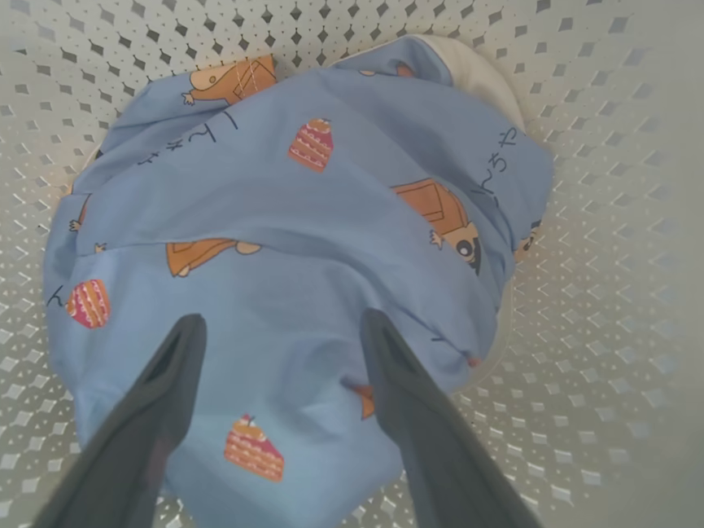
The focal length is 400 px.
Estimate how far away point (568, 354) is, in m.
0.17
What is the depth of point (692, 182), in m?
0.12
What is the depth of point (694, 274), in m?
0.13
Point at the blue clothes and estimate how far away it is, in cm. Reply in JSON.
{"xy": [295, 212], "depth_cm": 14.3}
